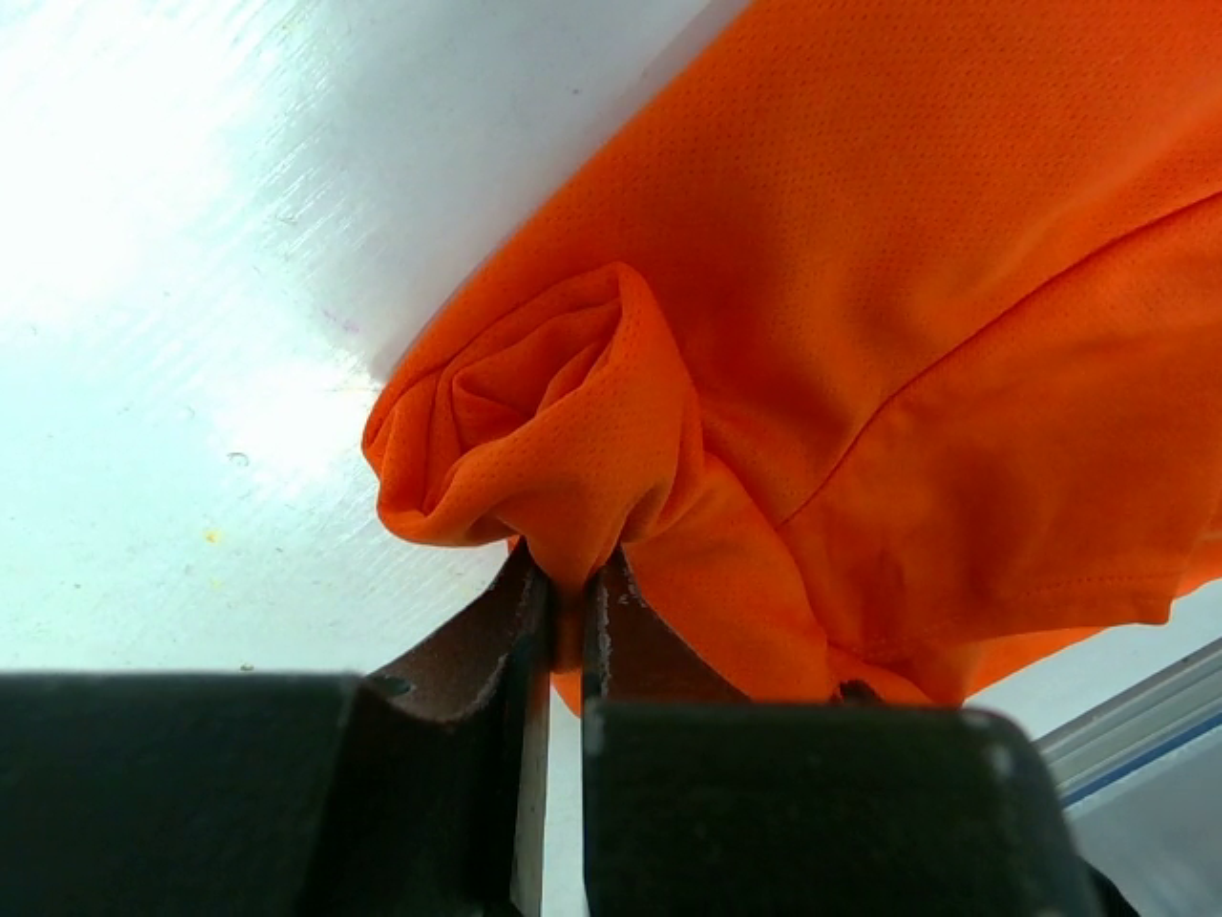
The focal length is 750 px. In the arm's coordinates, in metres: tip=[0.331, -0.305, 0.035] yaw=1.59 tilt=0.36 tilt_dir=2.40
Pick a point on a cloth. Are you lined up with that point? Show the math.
Cloth: pixel (854, 342)
Spot straight below the gripper: (559, 491)
Gap right in the image ≈ 0.062 m
Gap up in the image ≈ 0.032 m
Image right, in the arm's axes = (cos(yaw), sin(yaw)) = (cos(1.59), sin(1.59)) = (-0.019, 1.000)
Image up, in the arm's axes = (-sin(yaw), cos(yaw)) = (-1.000, -0.019)
Move = gap right * image right + gap up * image up = 0.062 * (-0.019, 1.000) + 0.032 * (-1.000, -0.019) = (-0.033, 0.061) m
Target = tip + move = (0.331, -0.305) + (-0.033, 0.061) = (0.298, -0.244) m
Distance to move = sqrt((-0.033)^2 + 0.061^2) = 0.069 m
Lined up (within 0.02 m)? 0.069 >= 0.02, so no
